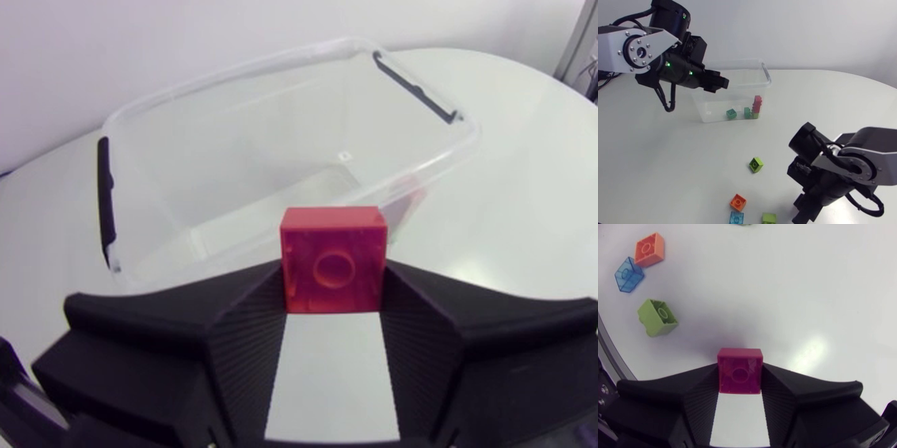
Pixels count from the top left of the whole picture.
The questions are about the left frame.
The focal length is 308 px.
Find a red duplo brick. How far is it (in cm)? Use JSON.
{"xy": [332, 250], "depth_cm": 9.2}
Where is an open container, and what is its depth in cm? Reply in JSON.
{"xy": [452, 131], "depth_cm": 25.0}
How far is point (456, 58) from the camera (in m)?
0.677
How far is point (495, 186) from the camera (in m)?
0.419
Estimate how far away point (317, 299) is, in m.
0.095
